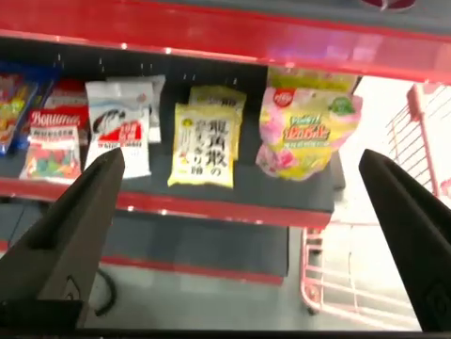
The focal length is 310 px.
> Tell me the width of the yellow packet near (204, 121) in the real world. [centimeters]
12.6
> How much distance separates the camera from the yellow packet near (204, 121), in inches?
26.1
